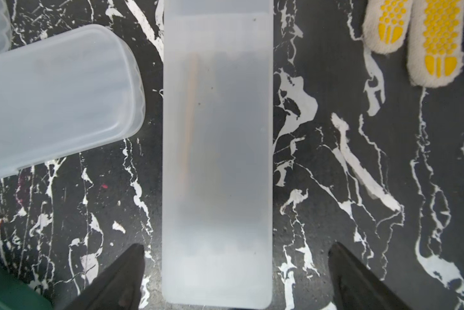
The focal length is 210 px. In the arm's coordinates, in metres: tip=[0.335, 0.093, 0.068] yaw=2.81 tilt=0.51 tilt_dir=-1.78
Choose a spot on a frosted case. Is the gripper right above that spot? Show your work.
Frosted case: at (217, 137)
Going straight down, the gripper lands at: (241, 228)
Offset right in the image: about -0.015 m
Offset up in the image: about 0.049 m
Image right, in the arm's axes = (cos(yaw), sin(yaw)) = (cos(2.81), sin(2.81)) = (-0.946, 0.326)
Image up, in the arm's axes = (-sin(yaw), cos(yaw)) = (-0.326, -0.946)
Move = offset right * image right + offset up * image up = -0.015 * (-0.946, 0.326) + 0.049 * (-0.326, -0.946) = (-0.002, -0.051) m
New position = tip + move = (0.335, 0.093) + (-0.002, -0.051) = (0.333, 0.042) m
Length of the move = sqrt((-0.002)^2 + (-0.051)^2) = 0.051 m
Lined up (within 0.02 m)? 0.051 >= 0.02, so no
